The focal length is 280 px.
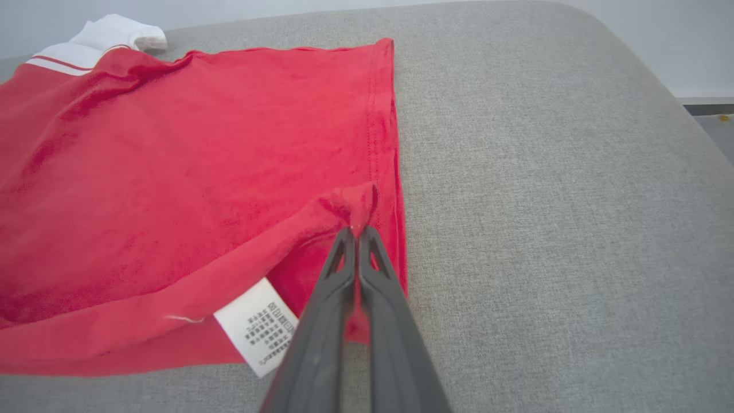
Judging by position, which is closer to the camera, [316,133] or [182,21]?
[316,133]

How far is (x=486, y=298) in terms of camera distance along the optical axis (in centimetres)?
15.2

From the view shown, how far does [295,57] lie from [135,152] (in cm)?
15.2

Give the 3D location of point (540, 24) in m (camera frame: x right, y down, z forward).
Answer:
(0.183, -0.214, 0.290)

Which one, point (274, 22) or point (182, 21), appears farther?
point (182, 21)

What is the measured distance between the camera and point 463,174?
187 mm

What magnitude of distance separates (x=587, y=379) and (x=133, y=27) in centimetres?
45.7

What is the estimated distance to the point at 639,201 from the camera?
17.9 centimetres

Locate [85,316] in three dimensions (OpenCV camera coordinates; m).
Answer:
(-0.132, 0.042, 0.127)

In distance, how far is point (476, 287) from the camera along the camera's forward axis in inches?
6.07

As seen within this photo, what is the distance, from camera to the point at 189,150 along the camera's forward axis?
7.83 inches

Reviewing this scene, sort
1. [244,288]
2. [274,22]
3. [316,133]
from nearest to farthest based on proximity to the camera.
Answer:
[244,288], [316,133], [274,22]

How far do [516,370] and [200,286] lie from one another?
0.16 meters

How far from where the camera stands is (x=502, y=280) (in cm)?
15.6

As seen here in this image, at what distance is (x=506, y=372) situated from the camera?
13.8 cm

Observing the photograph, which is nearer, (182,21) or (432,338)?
(432,338)

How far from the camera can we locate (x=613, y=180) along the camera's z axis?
0.19 meters

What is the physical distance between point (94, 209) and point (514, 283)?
0.867ft

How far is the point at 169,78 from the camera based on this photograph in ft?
0.80

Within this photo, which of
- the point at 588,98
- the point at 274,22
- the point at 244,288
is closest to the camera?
the point at 244,288

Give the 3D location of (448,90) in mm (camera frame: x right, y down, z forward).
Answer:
(65, -111, 227)

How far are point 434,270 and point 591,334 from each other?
0.286ft

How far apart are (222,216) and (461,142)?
0.546 feet
